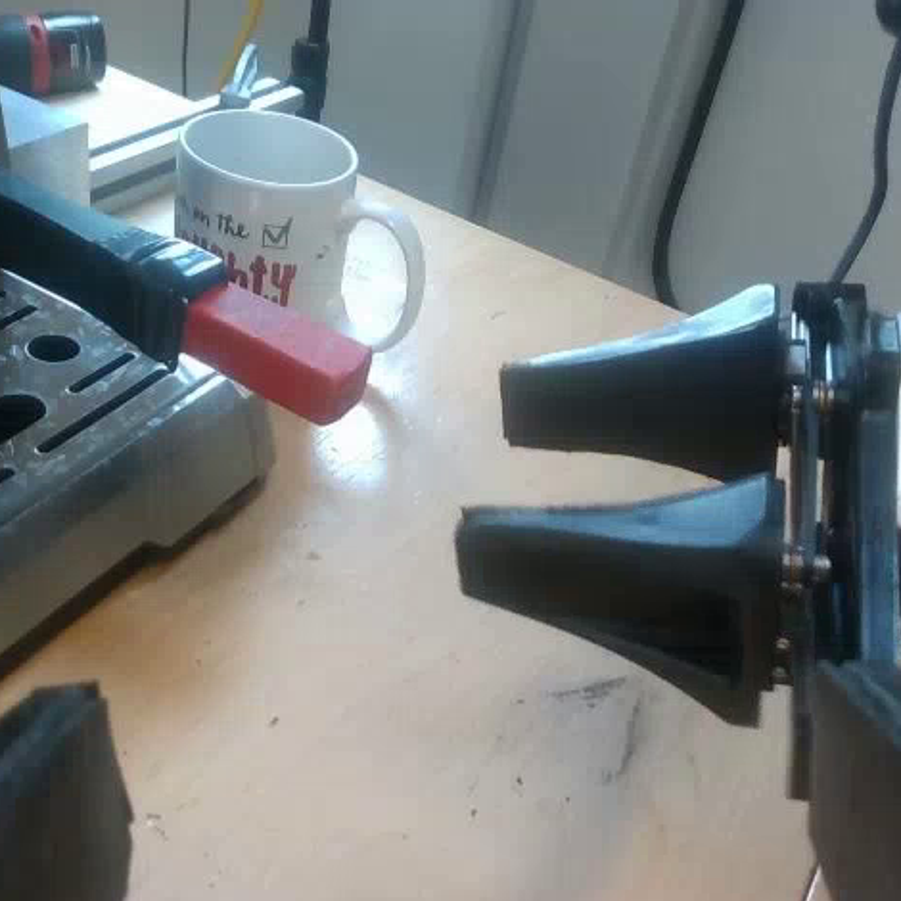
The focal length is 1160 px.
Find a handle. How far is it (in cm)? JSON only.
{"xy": [355, 209], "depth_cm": 52.6}
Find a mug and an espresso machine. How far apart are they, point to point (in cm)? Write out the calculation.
Mug: at (271, 209), depth: about 50.4 cm
Espresso machine: at (23, 420), depth: about 41.7 cm
Gap in the image plane: about 12.3 cm
Depth gap = 50.4 - 41.7 = 8.7 cm
Distance = sqrt(gap in the image plane^2 + depth gap^2) = sqrt(12.3^2 + 8.7^2) = 15.1 cm
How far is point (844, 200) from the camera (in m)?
1.33
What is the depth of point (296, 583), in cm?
44.7
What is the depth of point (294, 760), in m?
0.38
